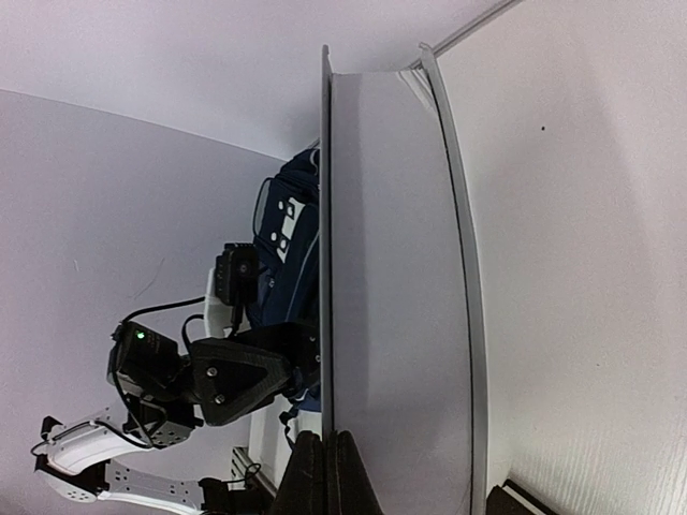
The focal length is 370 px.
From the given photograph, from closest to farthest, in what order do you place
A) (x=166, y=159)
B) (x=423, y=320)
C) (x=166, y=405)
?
1. (x=423, y=320)
2. (x=166, y=405)
3. (x=166, y=159)

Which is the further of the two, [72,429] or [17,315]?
[17,315]

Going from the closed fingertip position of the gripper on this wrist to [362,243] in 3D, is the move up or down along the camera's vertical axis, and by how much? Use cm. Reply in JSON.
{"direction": "up", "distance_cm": 5.6}

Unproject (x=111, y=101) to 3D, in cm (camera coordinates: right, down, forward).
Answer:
(-52.2, -36.5, 69.8)

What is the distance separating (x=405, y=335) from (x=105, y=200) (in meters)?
0.849

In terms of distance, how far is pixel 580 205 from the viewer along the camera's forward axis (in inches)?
9.90

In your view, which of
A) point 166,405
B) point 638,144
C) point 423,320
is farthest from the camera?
point 166,405

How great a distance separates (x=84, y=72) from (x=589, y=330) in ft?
3.002

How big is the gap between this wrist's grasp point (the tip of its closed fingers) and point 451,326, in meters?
0.048

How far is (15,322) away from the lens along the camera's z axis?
1.950ft

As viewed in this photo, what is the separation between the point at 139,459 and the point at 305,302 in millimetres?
645

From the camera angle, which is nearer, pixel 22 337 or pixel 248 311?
pixel 248 311

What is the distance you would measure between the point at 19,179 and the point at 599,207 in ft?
3.358

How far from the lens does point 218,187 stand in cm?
87.8

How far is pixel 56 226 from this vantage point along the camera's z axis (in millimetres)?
668

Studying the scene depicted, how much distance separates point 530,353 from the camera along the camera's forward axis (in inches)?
10.57

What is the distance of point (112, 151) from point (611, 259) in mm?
942

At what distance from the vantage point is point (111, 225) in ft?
2.415

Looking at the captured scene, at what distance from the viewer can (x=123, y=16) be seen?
44.4 centimetres

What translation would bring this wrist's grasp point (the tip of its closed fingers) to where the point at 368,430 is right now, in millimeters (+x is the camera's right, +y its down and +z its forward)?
(7, -1, 5)

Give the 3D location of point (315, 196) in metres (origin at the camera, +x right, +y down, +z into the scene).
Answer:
(-0.032, -0.095, 0.564)

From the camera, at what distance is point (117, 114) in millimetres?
755

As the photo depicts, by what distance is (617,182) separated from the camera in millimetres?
222

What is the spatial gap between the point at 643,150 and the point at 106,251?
91.4 centimetres

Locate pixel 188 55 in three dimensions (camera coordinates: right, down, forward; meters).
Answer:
(-0.262, -0.362, 0.556)

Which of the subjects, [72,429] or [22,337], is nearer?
[72,429]

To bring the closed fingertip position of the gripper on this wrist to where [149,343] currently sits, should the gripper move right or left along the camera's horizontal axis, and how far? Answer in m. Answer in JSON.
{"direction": "left", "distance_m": 0.180}
